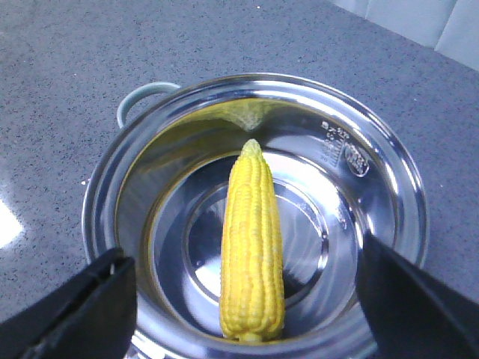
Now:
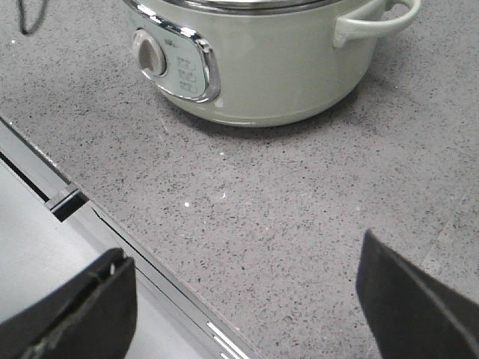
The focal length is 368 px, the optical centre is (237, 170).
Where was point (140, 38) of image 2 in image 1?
hidden
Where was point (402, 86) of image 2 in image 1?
hidden
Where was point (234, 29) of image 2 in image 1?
out of view
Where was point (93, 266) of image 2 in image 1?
on the gripper
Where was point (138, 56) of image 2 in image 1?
hidden
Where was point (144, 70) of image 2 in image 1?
hidden
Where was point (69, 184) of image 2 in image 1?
out of view
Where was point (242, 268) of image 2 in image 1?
out of view
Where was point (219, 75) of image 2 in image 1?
out of view
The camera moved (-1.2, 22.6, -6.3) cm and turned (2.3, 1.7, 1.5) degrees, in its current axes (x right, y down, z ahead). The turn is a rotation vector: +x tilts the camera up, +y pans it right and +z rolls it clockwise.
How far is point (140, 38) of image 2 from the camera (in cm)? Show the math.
In image 1: hidden, so can't triangulate
Estimated depth ≈ 30.2 cm
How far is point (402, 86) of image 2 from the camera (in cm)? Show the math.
In image 1: hidden, so can't triangulate
Estimated depth ≈ 40.3 cm
